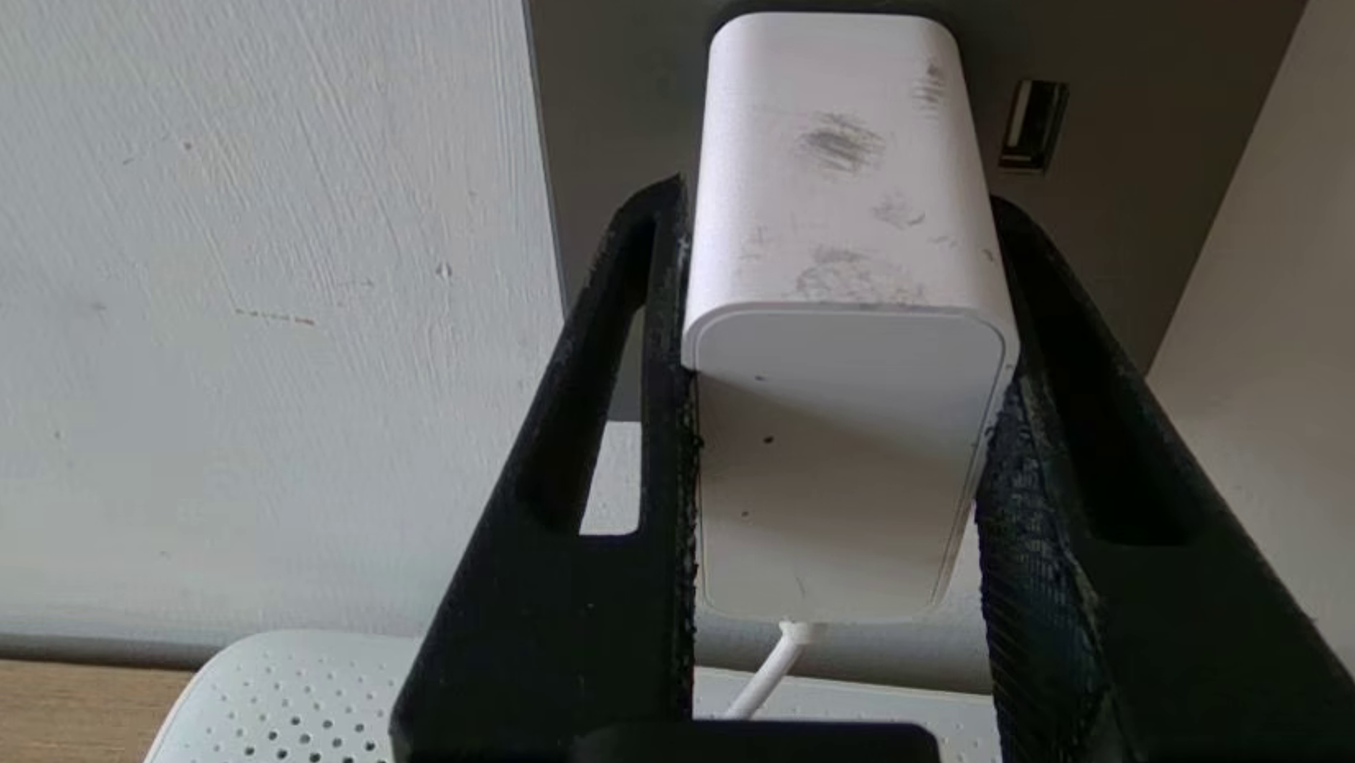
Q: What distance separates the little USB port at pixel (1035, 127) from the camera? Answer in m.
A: The camera is 0.126m from the little USB port at pixel (1035, 127).
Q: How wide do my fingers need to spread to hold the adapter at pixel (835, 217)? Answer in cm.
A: That'd be about 2.9cm.
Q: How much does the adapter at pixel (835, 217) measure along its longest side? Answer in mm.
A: I'd guess 69mm.
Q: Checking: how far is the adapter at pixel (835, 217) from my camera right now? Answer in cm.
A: I'd say 9.8cm.
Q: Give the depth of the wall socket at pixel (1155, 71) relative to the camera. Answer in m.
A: The camera is 0.120m from the wall socket at pixel (1155, 71).
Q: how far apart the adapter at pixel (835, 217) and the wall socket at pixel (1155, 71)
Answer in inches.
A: Approximately 1.9in.
